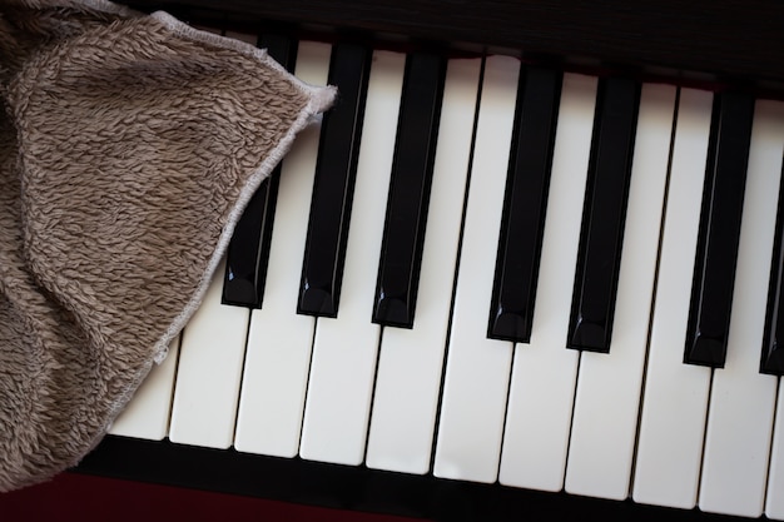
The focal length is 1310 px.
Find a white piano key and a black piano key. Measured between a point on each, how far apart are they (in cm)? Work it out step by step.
White piano key: at (475, 297), depth ~ 45.1 cm
Black piano key: at (605, 215), depth ~ 44.9 cm
Difference across the image ~ 5.3 cm
Depth difference = 45.1 - 44.9 = 0.2 cm
Distance = sqrt(difference across the image**2 + depth difference**2) = sqrt(5.3**2 + 0.2**2) = 5.3 cm
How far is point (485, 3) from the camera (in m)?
0.435
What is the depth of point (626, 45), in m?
0.438
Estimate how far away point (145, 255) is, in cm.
44.4
